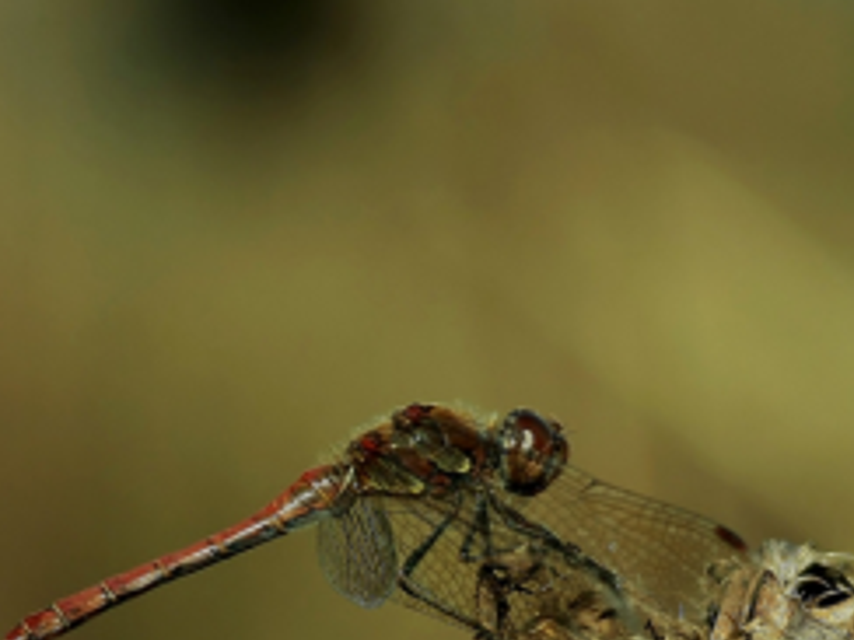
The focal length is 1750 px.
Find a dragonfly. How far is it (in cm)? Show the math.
Position in the image: (442, 529)
Edges: (15, 627), (736, 536)
Size in pixels = √((736 − 15)² + (627 − 536)²) = 727 px
Actual size ≈ 4.5 cm
Distance = focal length × actual size ÷ size in pixels = 1750 × 4.5 ÷ 727 = 10.8 cm
